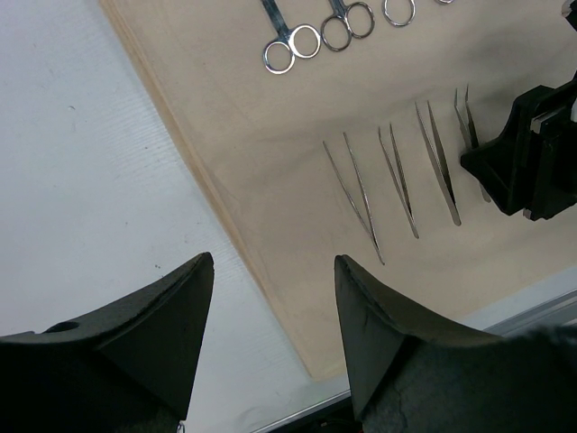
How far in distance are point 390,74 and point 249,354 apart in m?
0.315

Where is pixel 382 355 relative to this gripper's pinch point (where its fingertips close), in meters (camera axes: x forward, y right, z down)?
(-0.073, 0.026, 0.012)

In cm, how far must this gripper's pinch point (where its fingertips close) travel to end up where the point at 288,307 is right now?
23.3

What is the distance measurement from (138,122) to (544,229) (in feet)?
1.385

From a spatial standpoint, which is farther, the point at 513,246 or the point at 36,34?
the point at 513,246

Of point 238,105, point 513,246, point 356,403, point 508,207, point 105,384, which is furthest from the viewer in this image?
point 513,246

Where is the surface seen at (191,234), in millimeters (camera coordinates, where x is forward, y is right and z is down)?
(344, -92, 13)

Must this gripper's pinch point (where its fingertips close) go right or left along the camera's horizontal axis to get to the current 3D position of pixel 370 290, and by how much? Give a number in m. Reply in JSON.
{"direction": "right", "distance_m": 0.029}

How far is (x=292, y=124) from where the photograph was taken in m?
0.323

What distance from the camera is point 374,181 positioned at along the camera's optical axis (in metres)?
0.343

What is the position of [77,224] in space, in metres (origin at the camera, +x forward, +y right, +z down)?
(0.333, -0.197, 0.003)

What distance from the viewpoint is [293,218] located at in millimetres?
346

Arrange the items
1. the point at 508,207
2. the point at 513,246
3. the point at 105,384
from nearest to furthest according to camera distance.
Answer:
the point at 105,384 < the point at 508,207 < the point at 513,246

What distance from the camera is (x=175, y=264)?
0.352m

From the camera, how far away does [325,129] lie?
0.326 meters

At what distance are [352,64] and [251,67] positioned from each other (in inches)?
3.53

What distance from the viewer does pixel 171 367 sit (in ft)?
0.319

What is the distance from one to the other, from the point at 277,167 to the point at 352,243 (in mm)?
108

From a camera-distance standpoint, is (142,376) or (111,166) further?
(111,166)

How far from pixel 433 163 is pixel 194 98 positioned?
0.760ft

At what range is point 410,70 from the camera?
1.048 ft

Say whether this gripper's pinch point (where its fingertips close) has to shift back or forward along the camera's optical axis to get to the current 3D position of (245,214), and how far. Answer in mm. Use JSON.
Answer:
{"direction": "forward", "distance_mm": 191}

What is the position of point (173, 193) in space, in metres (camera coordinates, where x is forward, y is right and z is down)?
(0.333, -0.106, -0.025)

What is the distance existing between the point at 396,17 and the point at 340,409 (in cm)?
41.2

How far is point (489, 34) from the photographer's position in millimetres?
317

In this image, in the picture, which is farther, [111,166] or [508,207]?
[111,166]

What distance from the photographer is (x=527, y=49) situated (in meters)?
0.323
